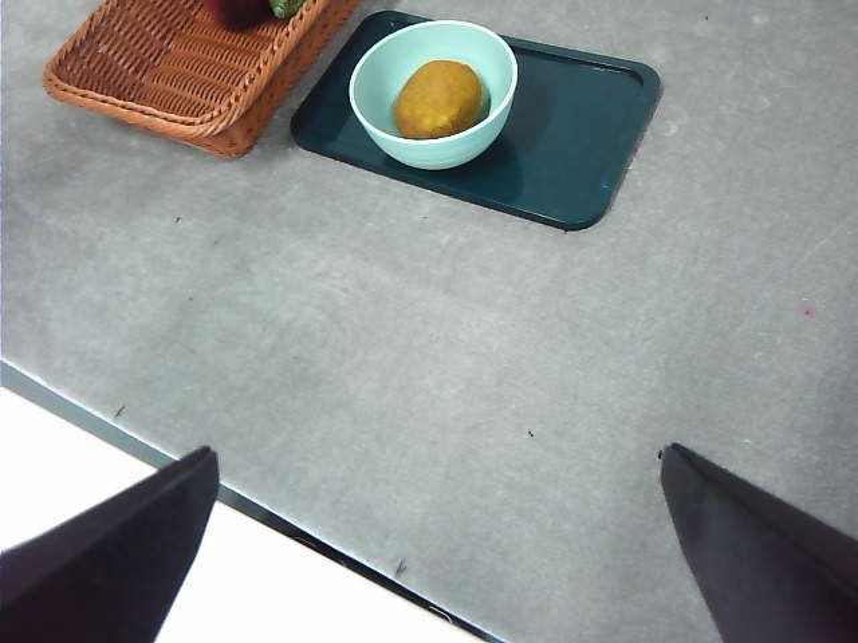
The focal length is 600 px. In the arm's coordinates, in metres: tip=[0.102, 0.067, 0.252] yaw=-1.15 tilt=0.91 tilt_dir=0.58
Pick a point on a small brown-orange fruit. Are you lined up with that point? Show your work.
Small brown-orange fruit: pixel (440, 99)
Where the gripper would land if lowered vertically: (521, 591)
Error right in the picture ≈ -0.036 m
Error up in the picture ≈ 0.316 m
Picture right, in the arm's axes = (cos(yaw), sin(yaw)) = (cos(-1.15), sin(-1.15)) = (0.408, -0.913)
Picture up, in the arm's axes = (-sin(yaw), cos(yaw)) = (0.913, 0.408)
Move = error right * picture right + error up * picture up = -0.036 * (0.408, -0.913) + 0.316 * (0.913, 0.408) = (0.274, 0.162) m
New position = tip + move = (0.102, 0.067) + (0.274, 0.162) = (0.376, 0.229) m
Distance to move = sqrt(0.274^2 + 0.162^2) = 0.318 m
Lined up (within 0.02 m)? 0.318 >= 0.02, so no
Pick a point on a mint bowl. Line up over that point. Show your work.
Mint bowl: pixel (373, 119)
Where the gripper would land if lowered vertically: (521, 591)
Error right in the picture ≈ -0.087 m
Error up in the picture ≈ 0.311 m
Picture right, in the arm's axes = (cos(yaw), sin(yaw)) = (cos(-1.15), sin(-1.15)) = (0.408, -0.913)
Picture up, in the arm's axes = (-sin(yaw), cos(yaw)) = (0.913, 0.408)
Move = error right * picture right + error up * picture up = -0.087 * (0.408, -0.913) + 0.311 * (0.913, 0.408) = (0.248, 0.206) m
New position = tip + move = (0.102, 0.067) + (0.248, 0.206) = (0.350, 0.273) m
Distance to move = sqrt(0.248^2 + 0.206^2) = 0.322 m
Already lined up (within 0.02 m)? 0.322 >= 0.02, so no
